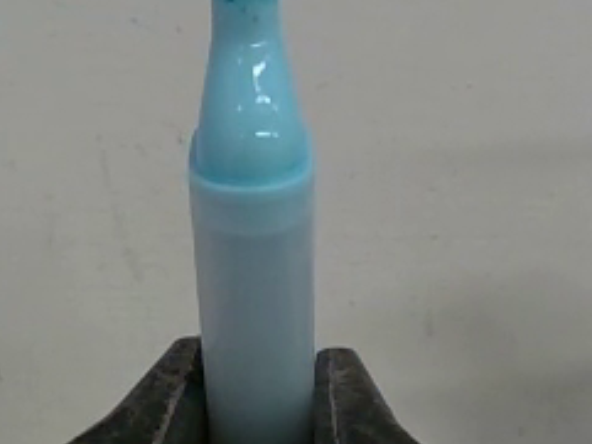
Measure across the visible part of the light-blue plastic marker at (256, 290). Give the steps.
Real span ≈ 1.4 cm
Opposite edges: (197, 290), (313, 290)
Apparent span = 313 - 197 = 116 px
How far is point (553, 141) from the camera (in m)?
0.444
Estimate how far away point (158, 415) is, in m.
0.109
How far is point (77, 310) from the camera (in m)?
0.356
